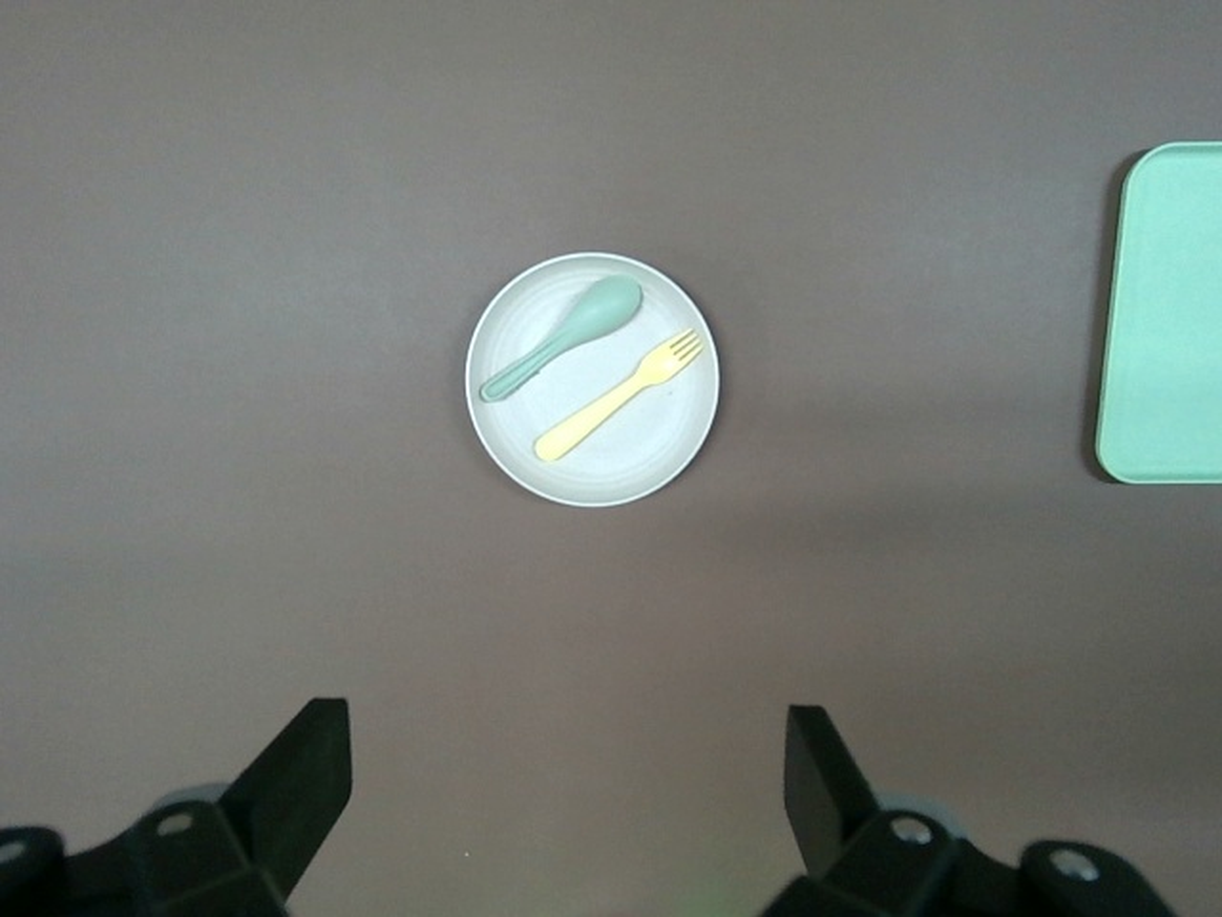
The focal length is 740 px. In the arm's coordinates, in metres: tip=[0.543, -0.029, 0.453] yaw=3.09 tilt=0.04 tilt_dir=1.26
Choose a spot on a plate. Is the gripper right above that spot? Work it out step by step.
Plate: at (652, 438)
Going straight down, the gripper lands at: (610, 472)
Error right in the picture ≈ 0.034 m
Error up in the picture ≈ 0.028 m
Picture right, in the arm's axes = (cos(yaw), sin(yaw)) = (cos(3.09), sin(3.09)) = (-0.999, 0.052)
Picture up, in the arm's axes = (-sin(yaw), cos(yaw)) = (-0.052, -0.999)
Move = error right · picture right + error up · picture up = 0.034 · (-0.999, 0.052) + 0.028 · (-0.052, -0.999) = (-0.035, -0.026) m
Target = tip + move = (0.543, -0.029) + (-0.035, -0.026) = (0.508, -0.055) m
Length of the move = √((-0.035)² + (-0.026)²) = 0.044 m
Lined up (within 0.02 m)? 0.044 ≥ 0.02, so no
